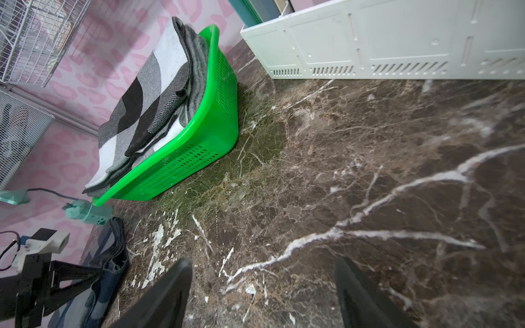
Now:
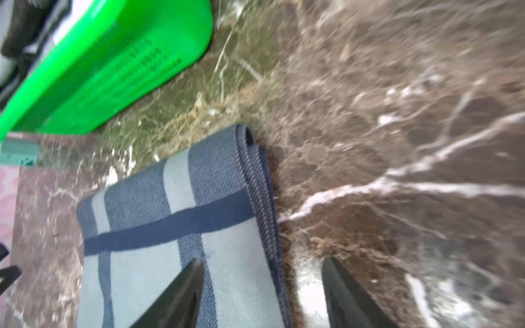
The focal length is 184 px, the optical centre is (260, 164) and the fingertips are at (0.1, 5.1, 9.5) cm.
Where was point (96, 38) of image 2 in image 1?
[176, 148]
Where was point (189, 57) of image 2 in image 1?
[222, 152]
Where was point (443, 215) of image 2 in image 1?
[371, 253]
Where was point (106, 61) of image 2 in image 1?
[176, 157]
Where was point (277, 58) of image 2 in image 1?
[273, 152]
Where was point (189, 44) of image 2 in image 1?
[223, 145]
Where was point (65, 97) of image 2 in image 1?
[147, 176]
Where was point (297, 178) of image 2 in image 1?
[283, 229]
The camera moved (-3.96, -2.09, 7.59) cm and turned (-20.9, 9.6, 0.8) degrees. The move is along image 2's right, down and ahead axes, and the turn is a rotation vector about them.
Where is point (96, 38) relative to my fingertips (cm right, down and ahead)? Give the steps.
Same point in image 1: (176, 148)
Lens distortion: small, but non-square pixels can throw off triangulation
Depth by eye ≈ 12.3 cm
Right of the camera ≈ -11.0 cm
Down from the camera ≈ -7.9 cm
Offset = (right, down, depth) - fingertips = (-11.0, -7.9, 12.3) - (0.1, 5.1, 9.5) = (-11.1, -13.0, 2.8) cm
Would the fingertips close on that exact spot? no
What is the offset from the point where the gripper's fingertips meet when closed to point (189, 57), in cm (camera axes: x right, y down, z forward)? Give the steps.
Same point in image 1: (222, 152)
Lens distortion: small, but non-square pixels can throw off triangulation
Depth by eye ≈ 19.3 cm
Right of the camera ≈ -7.4 cm
Down from the camera ≈ -10.5 cm
Offset = (right, down, depth) - fingertips = (-7.4, -10.5, 19.3) - (0.1, 5.1, 9.5) = (-7.5, -15.6, 9.8) cm
Would the fingertips close on that exact spot? no
